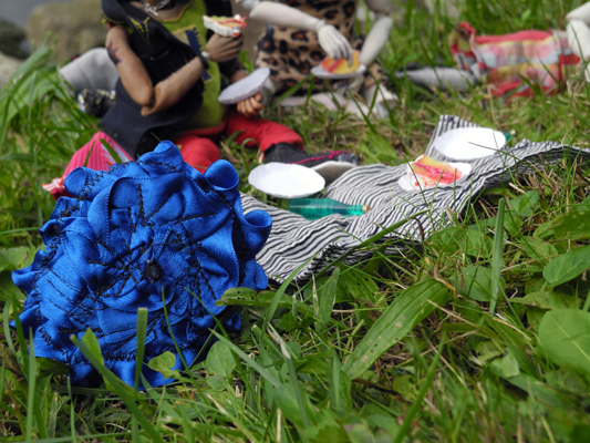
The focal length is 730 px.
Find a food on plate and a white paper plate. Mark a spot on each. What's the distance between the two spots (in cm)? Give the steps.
Food on plate: pixel (432, 173), depth ≈ 47.2 cm
White paper plate: pixel (286, 179), depth ≈ 49.8 cm
Gap in the image plane ≈ 9.6 cm
Depth gap = 49.8 − 47.2 = 2.6 cm
Straight-line distance = √(gap in the image plane² + depth gap²) = √(9.6² + 2.6²) = 9.9 cm
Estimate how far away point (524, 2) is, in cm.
71.7
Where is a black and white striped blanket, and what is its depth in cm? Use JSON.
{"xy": [389, 205], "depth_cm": 44.8}
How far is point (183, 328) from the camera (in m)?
0.38
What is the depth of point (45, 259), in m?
0.39
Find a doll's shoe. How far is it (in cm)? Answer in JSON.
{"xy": [313, 160], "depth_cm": 52.0}
